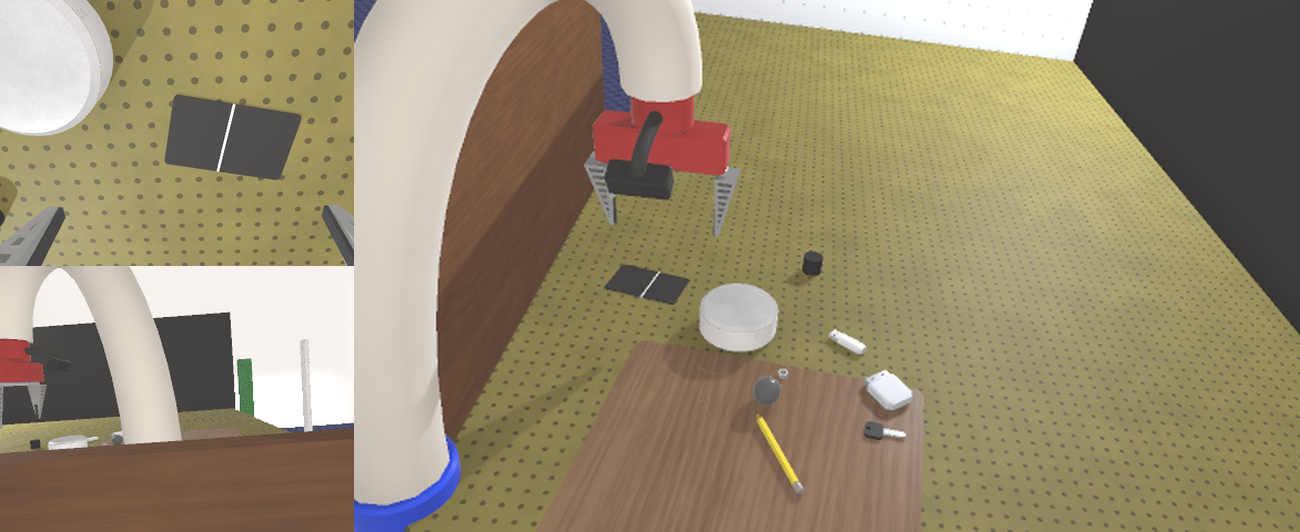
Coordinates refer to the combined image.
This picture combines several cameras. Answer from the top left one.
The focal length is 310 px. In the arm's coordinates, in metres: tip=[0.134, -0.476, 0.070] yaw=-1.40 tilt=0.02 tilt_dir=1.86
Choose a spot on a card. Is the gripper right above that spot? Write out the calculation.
Card: at (230, 137)
Where the gripper would land: (195, 118)
Error right in the image ≈ 0.024 m
Error up in the image ≈ -0.015 m
Image right, in the arm's axes = (cos(yaw), sin(yaw)) = (cos(-1.40), sin(-1.40)) = (0.170, -0.985)
Image up, in the arm's axes = (-sin(yaw), cos(yaw)) = (0.985, 0.170)
Move = error right × image right + error up × image up = 0.024 × (0.170, -0.985) + (-0.015) × (0.985, 0.170) = (-0.011, -0.026) m
New position = tip + move = (0.134, -0.476) + (-0.011, -0.026) = (0.123, -0.502) m
Distance to move = √((-0.011)² + (-0.026)²) = 0.028 m
Lined up (within 0.02 m)? 0.028 ≥ 0.02, so no
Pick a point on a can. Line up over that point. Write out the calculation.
Can: at (44, 54)
Where the gripper would land: (195, 118)
Error right in the image ≈ -0.075 m
Error up in the image ≈ 0.052 m
Image right, in the arm's axes = (cos(yaw), sin(yaw)) = (cos(-1.40), sin(-1.40)) = (0.170, -0.985)
Image up, in the arm's axes = (-sin(yaw), cos(yaw)) = (0.985, 0.170)
Move = error right × image right + error up × image up = -0.075 × (0.170, -0.985) + 0.052 × (0.985, 0.170) = (0.038, 0.083) m
New position = tip + move = (0.134, -0.476) + (0.038, 0.083) = (0.172, -0.393) m
Distance to move = √(0.038² + 0.083²) = 0.091 m
Lined up before the move (within 0.02 m)? 0.091 ≥ 0.02, so no
